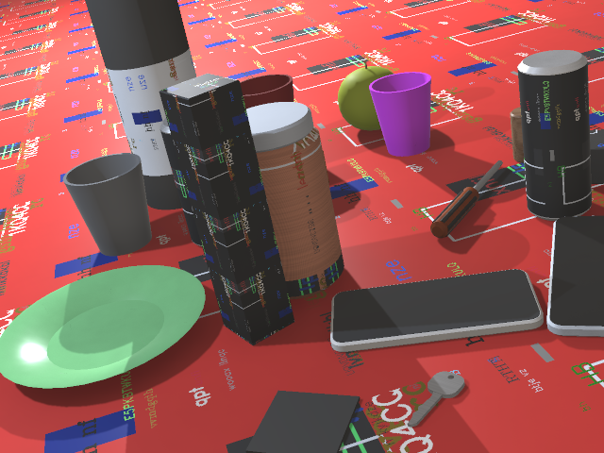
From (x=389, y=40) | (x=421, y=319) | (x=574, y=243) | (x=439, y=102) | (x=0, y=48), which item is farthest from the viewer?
(x=0, y=48)

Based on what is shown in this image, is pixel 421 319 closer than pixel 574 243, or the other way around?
pixel 421 319

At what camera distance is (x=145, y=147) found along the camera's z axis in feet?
2.689

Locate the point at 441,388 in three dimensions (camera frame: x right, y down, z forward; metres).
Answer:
(0.088, 0.102, 0.504)

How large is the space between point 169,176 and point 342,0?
0.964 m

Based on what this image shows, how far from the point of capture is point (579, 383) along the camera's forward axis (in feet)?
1.601

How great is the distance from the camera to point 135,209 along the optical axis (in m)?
0.757

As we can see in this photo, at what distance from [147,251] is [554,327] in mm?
398

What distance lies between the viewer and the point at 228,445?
19.59 inches

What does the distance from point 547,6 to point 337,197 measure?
715 millimetres

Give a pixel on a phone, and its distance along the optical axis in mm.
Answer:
(434, 310), 572 mm

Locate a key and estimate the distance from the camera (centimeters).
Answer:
[438,390], 50.2 centimeters

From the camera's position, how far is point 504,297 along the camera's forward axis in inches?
22.46

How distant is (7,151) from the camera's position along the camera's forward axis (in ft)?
3.781

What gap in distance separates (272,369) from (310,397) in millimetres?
49

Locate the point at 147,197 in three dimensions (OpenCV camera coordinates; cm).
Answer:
(-16.7, -3.1, 86.1)

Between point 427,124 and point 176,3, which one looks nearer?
point 176,3

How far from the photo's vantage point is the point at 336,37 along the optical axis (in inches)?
54.80

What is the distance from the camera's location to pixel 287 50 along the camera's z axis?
4.507ft
